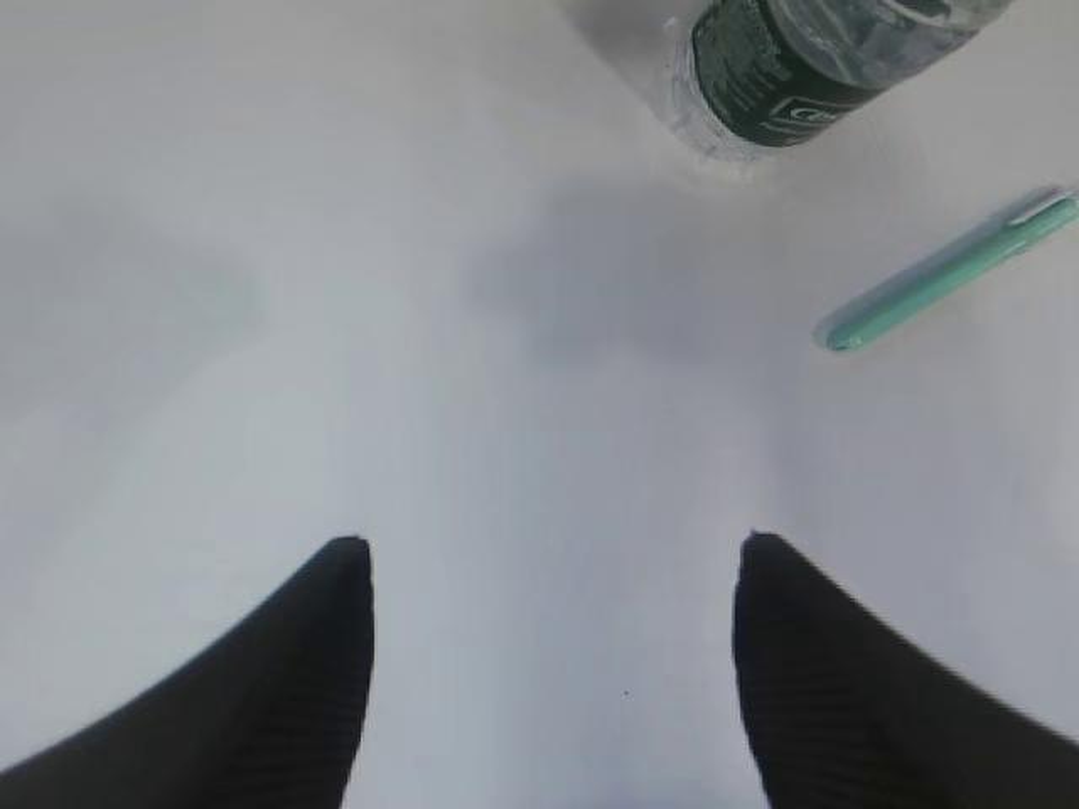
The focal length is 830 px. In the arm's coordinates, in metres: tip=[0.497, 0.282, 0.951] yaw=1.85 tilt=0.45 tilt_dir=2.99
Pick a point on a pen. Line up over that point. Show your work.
Pen: at (1051, 214)
Spot straight below the gripper: (448, 488)
Gap right in the picture: about 0.238 m
Gap up in the picture: about 0.108 m
Picture right, in the arm's axes = (cos(yaw), sin(yaw)) = (cos(1.85), sin(1.85)) = (-0.276, 0.961)
Picture up, in the arm's axes = (-sin(yaw), cos(yaw)) = (-0.961, -0.276)
Move = gap right * picture right + gap up * picture up = 0.238 * (-0.276, 0.961) + 0.108 * (-0.961, -0.276) = (-0.169, 0.199) m
Target = tip + move = (0.497, 0.282) + (-0.169, 0.199) = (0.328, 0.481) m
Length of the move = sqrt((-0.169)^2 + 0.199^2) = 0.261 m
Already lined up (within 0.02 m)? 0.261 >= 0.02, so no
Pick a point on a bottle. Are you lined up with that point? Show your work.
Bottle: at (778, 68)
Spot straight below the gripper: (448, 488)
Gap right in the picture: about 0.090 m
Gap up in the picture: about 0.130 m
Picture right, in the arm's axes = (cos(yaw), sin(yaw)) = (cos(1.85), sin(1.85)) = (-0.276, 0.961)
Picture up, in the arm's axes = (-sin(yaw), cos(yaw)) = (-0.961, -0.276)
Move = gap right * picture right + gap up * picture up = 0.090 * (-0.276, 0.961) + 0.130 * (-0.961, -0.276) = (-0.150, 0.051) m
Target = tip + move = (0.497, 0.282) + (-0.150, 0.051) = (0.347, 0.333) m
Length of the move = sqrt((-0.150)^2 + 0.051^2) = 0.158 m
Lined up (within 0.02 m)? 0.158 >= 0.02, so no
